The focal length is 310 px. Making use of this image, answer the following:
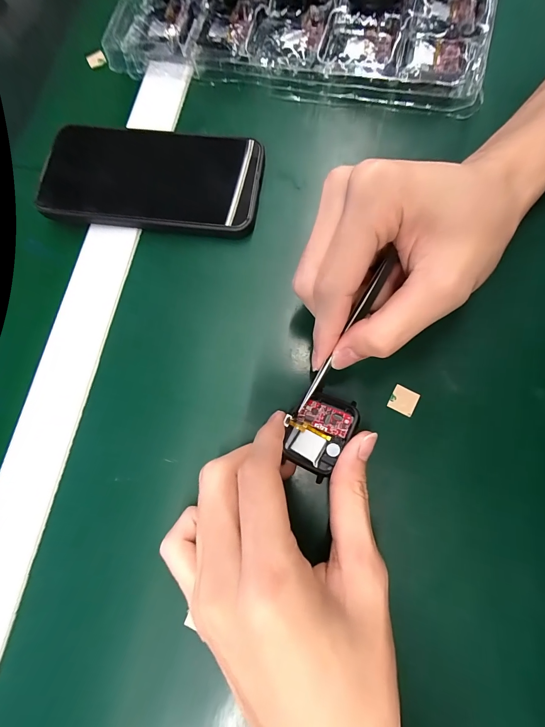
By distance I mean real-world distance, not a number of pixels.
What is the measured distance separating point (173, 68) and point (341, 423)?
1.009 ft

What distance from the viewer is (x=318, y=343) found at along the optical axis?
0.557ft

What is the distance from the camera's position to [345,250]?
14.0cm

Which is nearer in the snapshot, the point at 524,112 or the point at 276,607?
the point at 276,607

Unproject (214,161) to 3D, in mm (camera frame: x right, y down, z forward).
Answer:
(-44, -154, 233)

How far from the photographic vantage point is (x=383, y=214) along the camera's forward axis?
0.131 metres

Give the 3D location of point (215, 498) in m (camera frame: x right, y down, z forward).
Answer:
(-0.026, 0.062, 0.140)

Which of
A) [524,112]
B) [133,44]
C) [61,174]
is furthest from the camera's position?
[133,44]

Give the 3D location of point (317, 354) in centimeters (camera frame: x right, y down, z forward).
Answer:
(2.6, -0.5, 17.3)

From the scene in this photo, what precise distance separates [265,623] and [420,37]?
14.33 inches

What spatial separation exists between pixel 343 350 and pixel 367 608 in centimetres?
11.4

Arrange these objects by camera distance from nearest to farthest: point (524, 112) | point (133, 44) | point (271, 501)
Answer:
point (271, 501) < point (524, 112) < point (133, 44)

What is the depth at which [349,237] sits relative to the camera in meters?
0.138

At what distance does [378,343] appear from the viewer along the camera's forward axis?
0.491 feet

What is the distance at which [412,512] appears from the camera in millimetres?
178

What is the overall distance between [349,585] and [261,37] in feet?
1.187

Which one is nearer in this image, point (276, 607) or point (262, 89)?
point (276, 607)

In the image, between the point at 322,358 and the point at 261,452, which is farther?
the point at 322,358

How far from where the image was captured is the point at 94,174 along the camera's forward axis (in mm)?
231

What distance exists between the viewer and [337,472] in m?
0.154

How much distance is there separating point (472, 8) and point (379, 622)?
40.1 cm

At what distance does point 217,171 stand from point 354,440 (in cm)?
21.8

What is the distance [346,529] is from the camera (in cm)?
14.5
